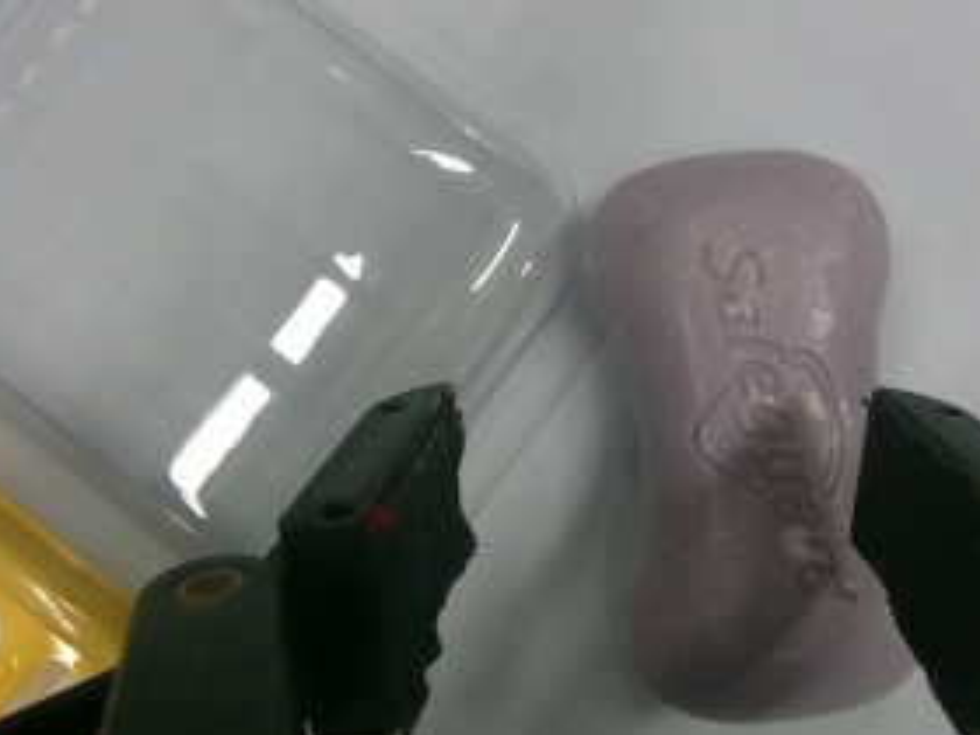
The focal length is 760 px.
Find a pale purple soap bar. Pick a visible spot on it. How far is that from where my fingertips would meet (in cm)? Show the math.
Where the fingertips would meet: pixel (660, 463), depth ≈ 11.2 cm
Pale purple soap bar: pixel (736, 257), depth ≈ 11.6 cm
Forward = object depth − fingertip depth = 11.6 − 11.2 = 0.4 cm
Right of the fingertips ≈ 1.2 cm
Down from the fingertips ≈ -3.1 cm
Distance = √(forward² + right² + down²) = √(0.4² + 1.2² + (-3.1)²) = 3.3 cm
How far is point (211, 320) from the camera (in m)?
0.146
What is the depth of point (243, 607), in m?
0.065
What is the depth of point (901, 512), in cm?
8.7
